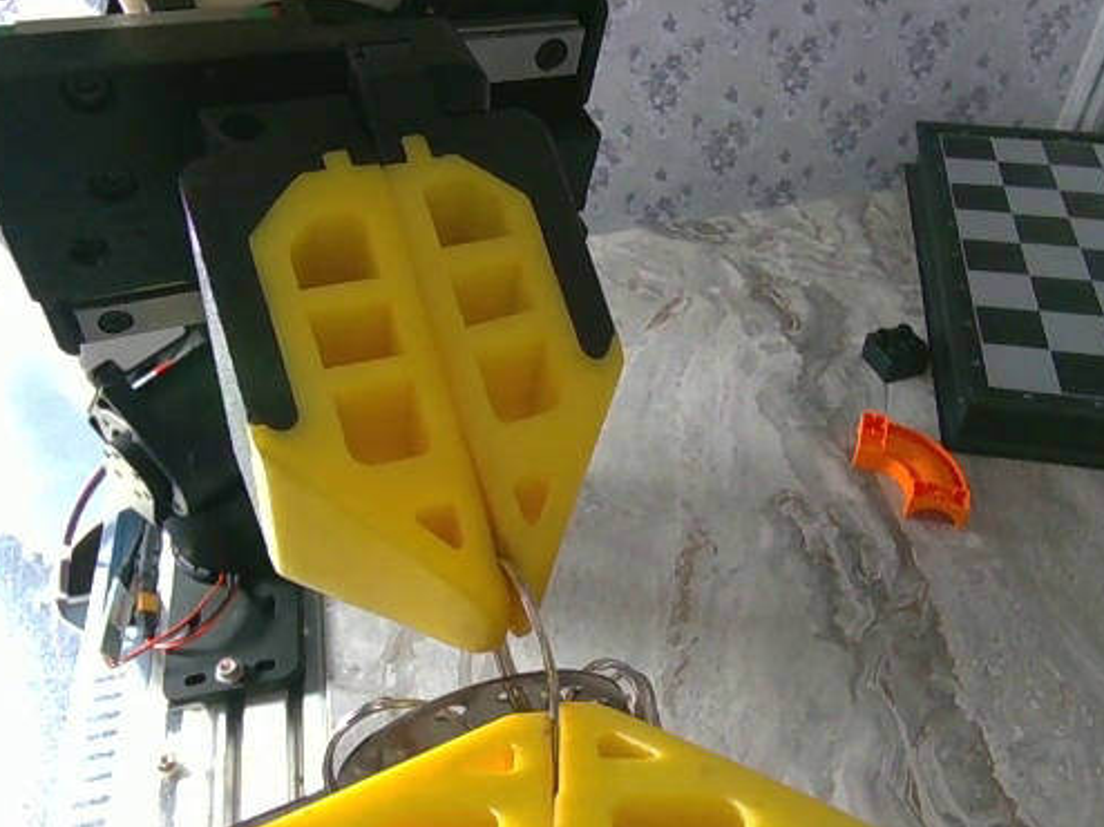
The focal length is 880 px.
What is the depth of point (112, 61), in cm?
11.8
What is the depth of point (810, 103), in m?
0.751
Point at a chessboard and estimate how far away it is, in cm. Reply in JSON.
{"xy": [1089, 343], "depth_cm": 54.4}
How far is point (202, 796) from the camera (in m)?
0.408
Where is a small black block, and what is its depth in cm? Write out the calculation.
Position in the image: (895, 354)
Edges: (866, 361), (927, 345)
Span in the image = √((927 - 866)² + (361 - 345)²) = 63 px
Real span ≈ 4.1 cm
Depth = focal length · real span / span in the image = 880 · 4.1 / 63 = 57.3 cm
